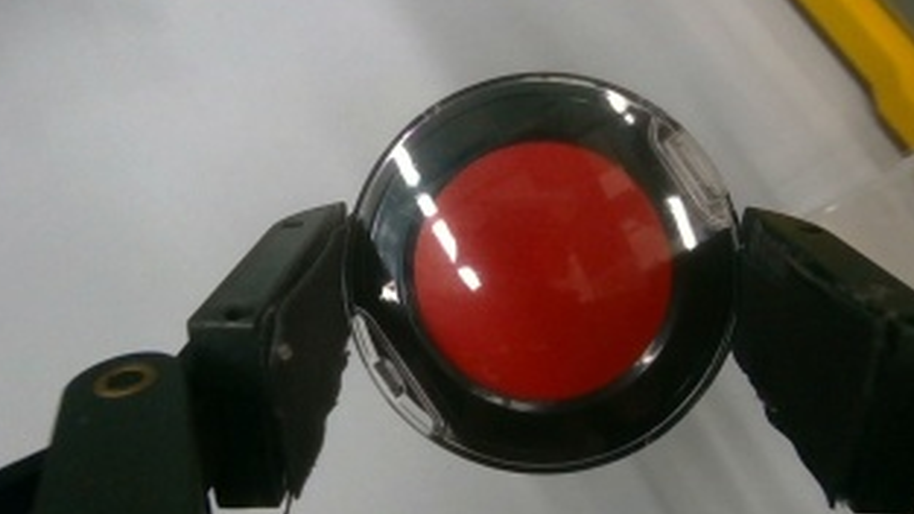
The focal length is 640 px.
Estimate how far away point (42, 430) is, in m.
0.20
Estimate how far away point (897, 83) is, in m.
0.21
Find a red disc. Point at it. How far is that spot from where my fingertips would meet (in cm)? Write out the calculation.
Where the fingertips would meet: at (528, 255), depth: about 11.2 cm
Red disc: at (538, 267), depth: about 8.2 cm
Ahead = object depth - fingertip depth = 8.2 - 11.2 = -3.0 cm
Right of the fingertips: about -0.1 cm
Down from the fingertips: about 0.0 cm
Total distance = sqrt(ahead^2 + right^2 + down^2) = sqrt((-3.0)^2 + (-0.1)^2 + 0.0^2) = 3.0 cm
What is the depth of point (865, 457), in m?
0.07
